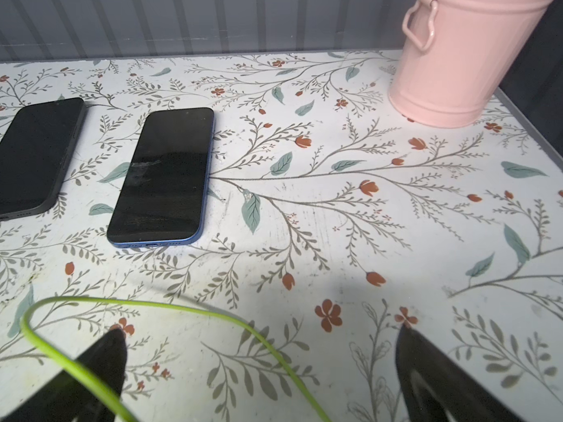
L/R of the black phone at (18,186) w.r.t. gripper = left
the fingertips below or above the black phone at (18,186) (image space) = below
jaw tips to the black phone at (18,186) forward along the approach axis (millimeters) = 139
